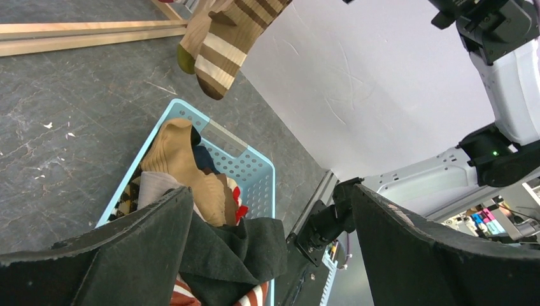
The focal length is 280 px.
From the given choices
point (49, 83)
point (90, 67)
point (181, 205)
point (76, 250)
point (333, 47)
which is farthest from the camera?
point (333, 47)

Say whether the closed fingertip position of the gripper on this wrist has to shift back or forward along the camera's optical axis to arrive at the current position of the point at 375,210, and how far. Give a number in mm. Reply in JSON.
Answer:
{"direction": "back", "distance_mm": 38}

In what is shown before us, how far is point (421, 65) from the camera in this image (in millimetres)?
731

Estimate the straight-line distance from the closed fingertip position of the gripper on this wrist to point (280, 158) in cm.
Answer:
57.5

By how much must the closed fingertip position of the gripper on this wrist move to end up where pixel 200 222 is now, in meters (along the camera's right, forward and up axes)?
(-0.081, 0.160, -0.059)

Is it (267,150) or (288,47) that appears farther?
(288,47)

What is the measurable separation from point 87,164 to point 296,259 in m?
0.38

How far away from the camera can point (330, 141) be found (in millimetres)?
878

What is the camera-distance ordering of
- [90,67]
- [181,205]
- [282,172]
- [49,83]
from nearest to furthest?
[181,205]
[49,83]
[90,67]
[282,172]

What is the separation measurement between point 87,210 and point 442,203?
0.91m

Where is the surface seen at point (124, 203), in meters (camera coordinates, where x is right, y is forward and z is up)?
(-0.179, 0.326, -0.059)

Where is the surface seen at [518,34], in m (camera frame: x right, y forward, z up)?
(0.291, 0.326, 0.143)

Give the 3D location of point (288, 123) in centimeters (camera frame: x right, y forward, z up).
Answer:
(4.7, 90.5, 10.0)

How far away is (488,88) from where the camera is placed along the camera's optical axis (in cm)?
41.7

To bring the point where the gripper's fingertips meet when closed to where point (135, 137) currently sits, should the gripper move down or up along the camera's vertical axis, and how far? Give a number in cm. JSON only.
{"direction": "up", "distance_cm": 4.4}

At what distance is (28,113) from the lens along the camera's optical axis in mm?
337

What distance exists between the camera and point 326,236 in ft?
1.95

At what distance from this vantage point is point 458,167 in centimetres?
48.2

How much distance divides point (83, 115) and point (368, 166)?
74.4 centimetres

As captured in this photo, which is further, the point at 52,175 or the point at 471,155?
the point at 471,155

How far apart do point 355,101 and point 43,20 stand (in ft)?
2.36

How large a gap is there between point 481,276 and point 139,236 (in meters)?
0.09

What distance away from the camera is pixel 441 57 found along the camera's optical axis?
71.0 cm

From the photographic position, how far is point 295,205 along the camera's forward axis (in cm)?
63.9

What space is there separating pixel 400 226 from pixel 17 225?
0.35m

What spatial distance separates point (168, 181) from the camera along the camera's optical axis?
32.5 centimetres

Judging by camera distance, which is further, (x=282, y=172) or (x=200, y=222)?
(x=282, y=172)
